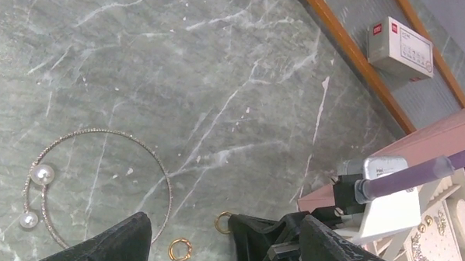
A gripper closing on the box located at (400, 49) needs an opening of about 0.063 m.
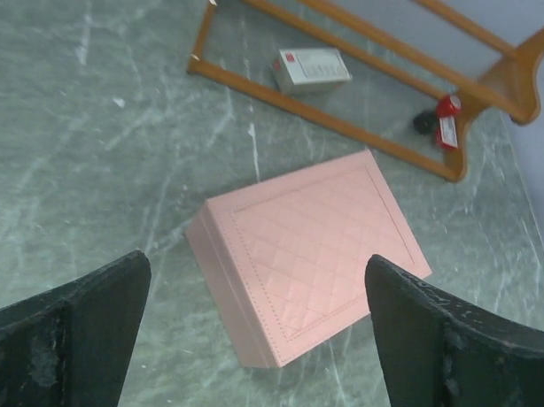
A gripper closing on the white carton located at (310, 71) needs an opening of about 0.064 m.
